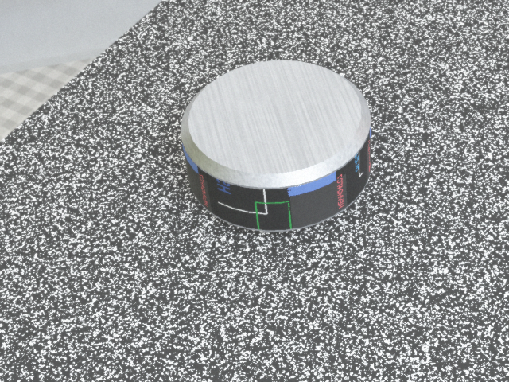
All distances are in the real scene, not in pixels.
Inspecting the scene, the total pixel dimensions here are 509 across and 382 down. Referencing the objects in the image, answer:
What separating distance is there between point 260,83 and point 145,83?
0.286ft

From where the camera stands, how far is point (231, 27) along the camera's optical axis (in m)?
0.607

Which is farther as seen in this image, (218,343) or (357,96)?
(357,96)

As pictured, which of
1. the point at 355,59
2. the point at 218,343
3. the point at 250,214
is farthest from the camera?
the point at 355,59

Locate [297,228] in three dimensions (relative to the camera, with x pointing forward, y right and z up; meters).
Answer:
(0.491, 0.019, -0.016)

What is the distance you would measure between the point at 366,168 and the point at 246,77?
0.071 metres

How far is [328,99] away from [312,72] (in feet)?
0.069

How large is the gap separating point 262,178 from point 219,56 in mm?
136

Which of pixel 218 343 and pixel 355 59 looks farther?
pixel 355 59

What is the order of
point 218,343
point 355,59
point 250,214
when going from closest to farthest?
1. point 218,343
2. point 250,214
3. point 355,59

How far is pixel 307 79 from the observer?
51.4 cm

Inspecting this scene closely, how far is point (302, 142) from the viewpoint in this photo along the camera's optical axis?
484mm

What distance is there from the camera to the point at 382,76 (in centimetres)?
56.7

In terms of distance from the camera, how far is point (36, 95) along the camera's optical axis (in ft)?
5.582

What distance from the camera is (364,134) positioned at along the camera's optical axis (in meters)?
0.489

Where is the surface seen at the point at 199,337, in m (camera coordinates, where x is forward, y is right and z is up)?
(0.458, -0.023, -0.059)

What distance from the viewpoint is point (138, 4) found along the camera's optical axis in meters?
1.821

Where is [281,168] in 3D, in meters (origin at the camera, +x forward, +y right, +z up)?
(0.474, 0.011, 0.010)

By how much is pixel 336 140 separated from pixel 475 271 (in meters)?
0.081

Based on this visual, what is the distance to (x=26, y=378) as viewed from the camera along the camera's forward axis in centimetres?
45.1

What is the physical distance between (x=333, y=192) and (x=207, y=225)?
6.0 centimetres

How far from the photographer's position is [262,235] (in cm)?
49.6

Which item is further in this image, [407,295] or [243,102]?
[243,102]
